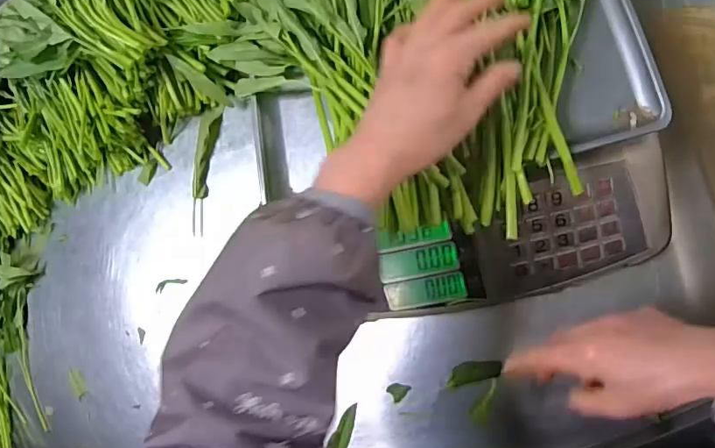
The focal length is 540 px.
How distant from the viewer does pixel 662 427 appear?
0.439 m

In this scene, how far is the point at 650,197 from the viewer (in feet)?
1.357

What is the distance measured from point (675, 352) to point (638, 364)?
23mm

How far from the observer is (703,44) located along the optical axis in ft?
1.492

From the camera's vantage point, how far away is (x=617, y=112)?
377 mm

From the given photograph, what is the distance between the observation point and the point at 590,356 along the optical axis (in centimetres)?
29.9

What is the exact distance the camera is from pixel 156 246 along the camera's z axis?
618 millimetres

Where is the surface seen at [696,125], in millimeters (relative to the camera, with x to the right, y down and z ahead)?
(344, -89, 461)

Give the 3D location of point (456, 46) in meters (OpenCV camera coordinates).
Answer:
(0.059, -0.107, 0.309)

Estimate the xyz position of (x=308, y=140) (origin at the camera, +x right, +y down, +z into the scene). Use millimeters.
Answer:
(-42, -70, 460)

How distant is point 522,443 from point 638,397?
21.1 cm

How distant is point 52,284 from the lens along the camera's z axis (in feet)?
2.213

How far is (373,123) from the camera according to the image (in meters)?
0.314

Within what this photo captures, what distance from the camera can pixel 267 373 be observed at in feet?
0.866
